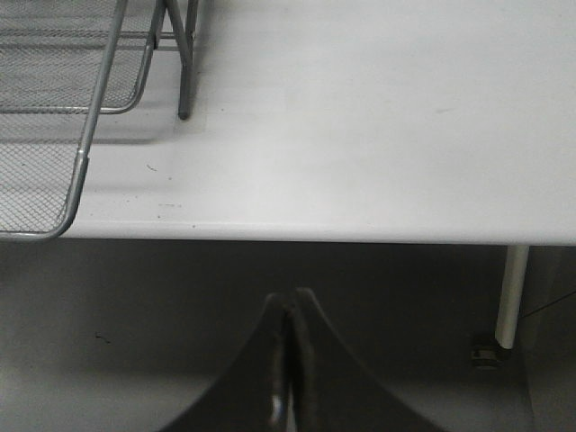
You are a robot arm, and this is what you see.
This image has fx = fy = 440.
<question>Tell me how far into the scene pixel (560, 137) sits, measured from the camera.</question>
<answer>39.9 centimetres</answer>
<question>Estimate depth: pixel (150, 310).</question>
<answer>108.8 centimetres</answer>
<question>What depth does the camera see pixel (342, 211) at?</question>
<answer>37.6 centimetres</answer>
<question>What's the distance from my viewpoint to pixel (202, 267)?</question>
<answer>112.1 centimetres</answer>
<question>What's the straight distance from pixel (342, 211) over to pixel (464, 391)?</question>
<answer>79.9 centimetres</answer>
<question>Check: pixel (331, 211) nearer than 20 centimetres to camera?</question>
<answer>no</answer>
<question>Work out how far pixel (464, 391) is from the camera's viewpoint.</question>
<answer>97.5 centimetres</answer>
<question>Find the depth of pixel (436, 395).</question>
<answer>98.0 centimetres</answer>
